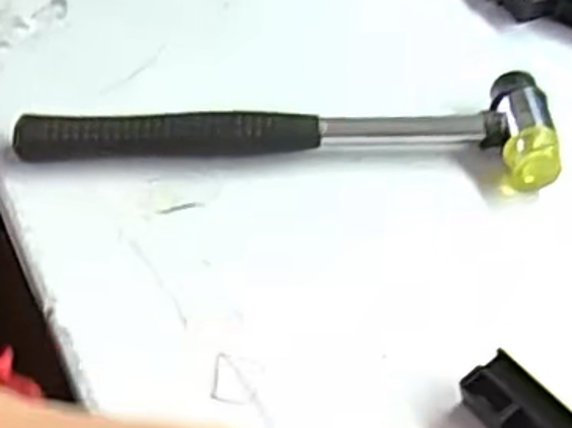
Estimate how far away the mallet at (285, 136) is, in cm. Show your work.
Opposite edges: (11, 133), (556, 133)
Physical size ≈ 24.8 cm
Size in the image = 556 − 11 = 545 px
Focal length ≈ 910 px
Depth = focal length × physical size / size in the image = 910 × 24.8 / 545 = 41.4 cm
